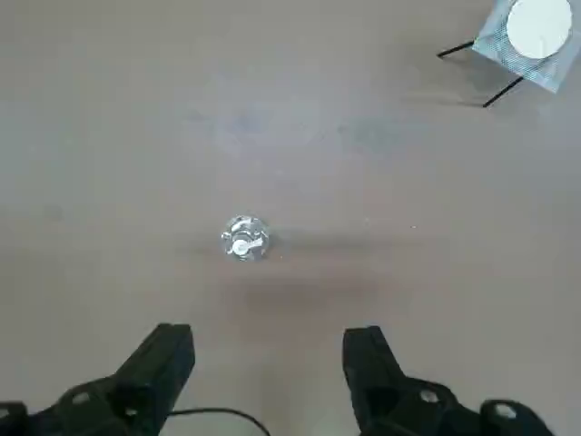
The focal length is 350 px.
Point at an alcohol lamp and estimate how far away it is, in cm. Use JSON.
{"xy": [245, 238], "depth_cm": 60.2}
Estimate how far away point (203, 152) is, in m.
0.58
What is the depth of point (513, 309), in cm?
63.6
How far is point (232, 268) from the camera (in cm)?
61.3
